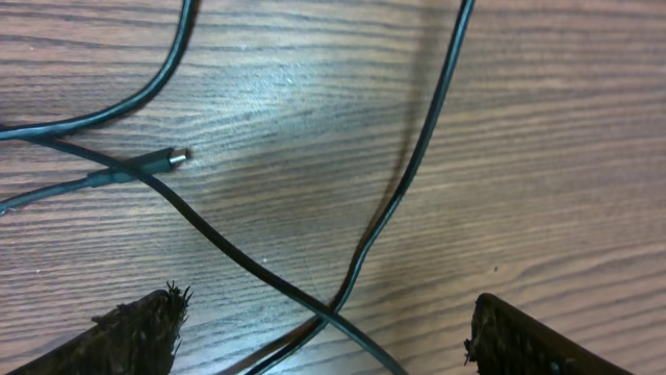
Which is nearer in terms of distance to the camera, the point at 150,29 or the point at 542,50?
the point at 150,29

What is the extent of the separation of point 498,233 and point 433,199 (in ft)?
0.142

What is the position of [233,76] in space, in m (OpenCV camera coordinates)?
(-0.043, -0.049, 0.150)

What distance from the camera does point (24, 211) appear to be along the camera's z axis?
0.140 metres

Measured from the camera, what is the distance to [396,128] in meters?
0.165

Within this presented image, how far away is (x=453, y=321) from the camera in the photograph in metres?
0.180

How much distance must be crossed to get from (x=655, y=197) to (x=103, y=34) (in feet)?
0.979

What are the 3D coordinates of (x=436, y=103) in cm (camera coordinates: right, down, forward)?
(5.2, -4.0, 16.4)

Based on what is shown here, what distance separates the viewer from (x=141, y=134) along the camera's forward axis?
146 millimetres

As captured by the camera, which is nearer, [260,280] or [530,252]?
[260,280]

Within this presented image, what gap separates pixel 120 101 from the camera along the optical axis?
143 mm

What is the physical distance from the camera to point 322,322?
0.548 ft

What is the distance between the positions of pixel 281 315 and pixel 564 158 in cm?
17.2

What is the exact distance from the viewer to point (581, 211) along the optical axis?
0.188 meters

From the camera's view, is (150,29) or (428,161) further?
(428,161)

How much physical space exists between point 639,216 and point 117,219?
278 millimetres

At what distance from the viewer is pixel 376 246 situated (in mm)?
169

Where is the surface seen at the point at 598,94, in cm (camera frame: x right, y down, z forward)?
(14.7, -5.0, 18.3)

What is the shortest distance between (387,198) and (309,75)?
7.0cm

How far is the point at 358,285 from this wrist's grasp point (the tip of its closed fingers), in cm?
7.7

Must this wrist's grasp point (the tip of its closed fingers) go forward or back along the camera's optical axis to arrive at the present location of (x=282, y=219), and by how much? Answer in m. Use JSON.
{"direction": "forward", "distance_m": 0.065}

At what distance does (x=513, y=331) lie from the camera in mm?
76

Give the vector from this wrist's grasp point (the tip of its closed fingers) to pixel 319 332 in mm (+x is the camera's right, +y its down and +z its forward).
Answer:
(-5, 38, 73)

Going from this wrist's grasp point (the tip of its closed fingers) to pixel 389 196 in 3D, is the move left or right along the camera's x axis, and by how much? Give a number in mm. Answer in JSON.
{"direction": "right", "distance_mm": 30}

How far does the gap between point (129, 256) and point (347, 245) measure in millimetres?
99
